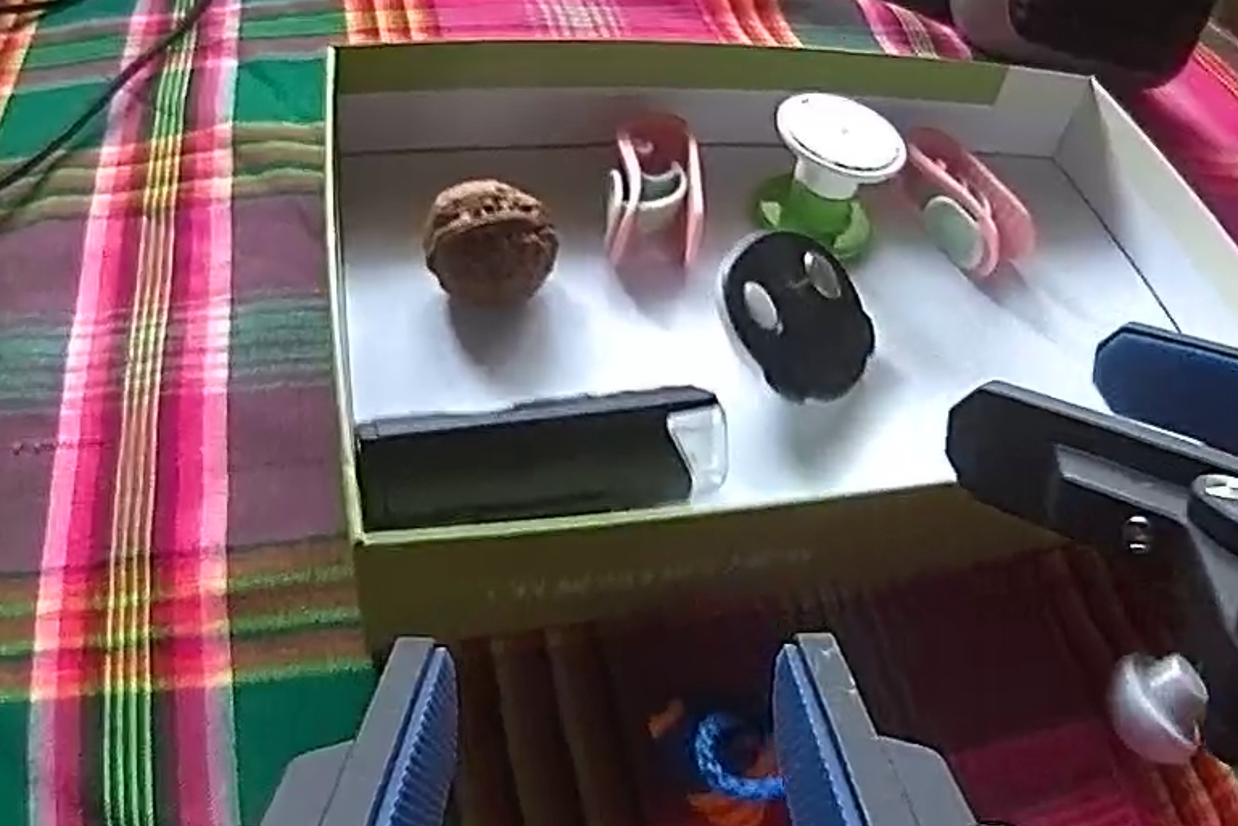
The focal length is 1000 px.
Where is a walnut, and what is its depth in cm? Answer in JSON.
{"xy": [490, 239], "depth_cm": 21.1}
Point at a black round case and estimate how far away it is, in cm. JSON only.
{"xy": [796, 316], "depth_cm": 21.2}
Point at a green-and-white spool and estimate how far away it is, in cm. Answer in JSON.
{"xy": [825, 179], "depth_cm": 24.3}
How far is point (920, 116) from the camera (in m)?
0.288
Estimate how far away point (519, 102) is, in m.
0.256
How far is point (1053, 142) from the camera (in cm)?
30.8
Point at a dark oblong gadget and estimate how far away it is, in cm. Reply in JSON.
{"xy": [535, 453], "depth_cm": 17.1}
